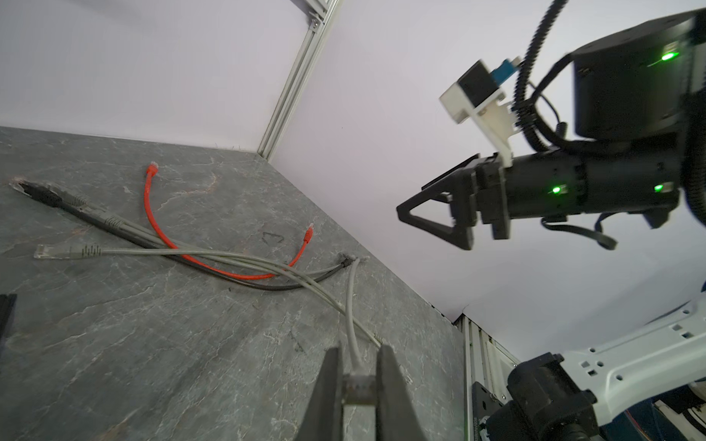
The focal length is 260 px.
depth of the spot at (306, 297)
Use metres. 0.401m
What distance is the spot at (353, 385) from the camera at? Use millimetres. 83mm
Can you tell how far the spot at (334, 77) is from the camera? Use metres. 0.705m
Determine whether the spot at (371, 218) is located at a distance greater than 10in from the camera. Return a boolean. true
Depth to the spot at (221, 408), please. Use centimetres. 23.3cm
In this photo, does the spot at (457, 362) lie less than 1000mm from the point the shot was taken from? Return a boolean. true
